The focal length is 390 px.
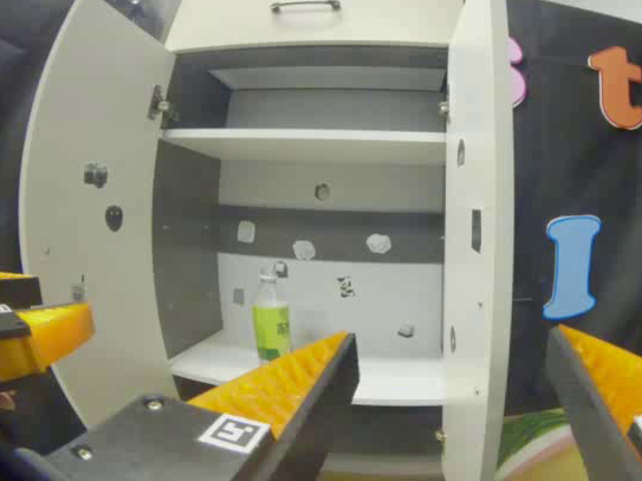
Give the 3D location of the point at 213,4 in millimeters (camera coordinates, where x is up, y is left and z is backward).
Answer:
(424, 224, -517)

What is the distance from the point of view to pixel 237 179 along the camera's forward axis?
0.826m

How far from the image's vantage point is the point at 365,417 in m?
0.810

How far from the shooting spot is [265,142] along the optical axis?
585 mm

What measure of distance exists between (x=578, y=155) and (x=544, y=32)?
1.310 feet

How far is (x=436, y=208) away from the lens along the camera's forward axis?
2.479ft

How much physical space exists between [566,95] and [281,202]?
0.754m

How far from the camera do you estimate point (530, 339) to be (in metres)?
0.825

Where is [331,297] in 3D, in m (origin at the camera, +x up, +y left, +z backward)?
(-0.138, -0.018, -0.818)

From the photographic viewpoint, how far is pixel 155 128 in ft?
1.754

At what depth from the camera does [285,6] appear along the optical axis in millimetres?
501

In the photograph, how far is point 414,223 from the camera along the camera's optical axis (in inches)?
30.26

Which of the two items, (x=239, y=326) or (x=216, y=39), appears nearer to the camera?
(x=216, y=39)

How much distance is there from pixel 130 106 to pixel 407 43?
1.375ft

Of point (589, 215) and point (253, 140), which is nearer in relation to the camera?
point (253, 140)

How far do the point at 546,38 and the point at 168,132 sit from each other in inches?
36.55

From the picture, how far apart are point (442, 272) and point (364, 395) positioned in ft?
1.113

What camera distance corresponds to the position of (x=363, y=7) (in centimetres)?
48.1

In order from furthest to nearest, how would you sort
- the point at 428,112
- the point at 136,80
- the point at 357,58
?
the point at 428,112
the point at 357,58
the point at 136,80

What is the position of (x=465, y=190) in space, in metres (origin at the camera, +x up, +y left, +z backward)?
(0.054, -0.141, -0.350)

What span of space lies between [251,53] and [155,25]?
578 millimetres

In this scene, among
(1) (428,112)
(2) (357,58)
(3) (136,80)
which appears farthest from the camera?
(1) (428,112)

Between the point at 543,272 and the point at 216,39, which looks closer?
the point at 216,39
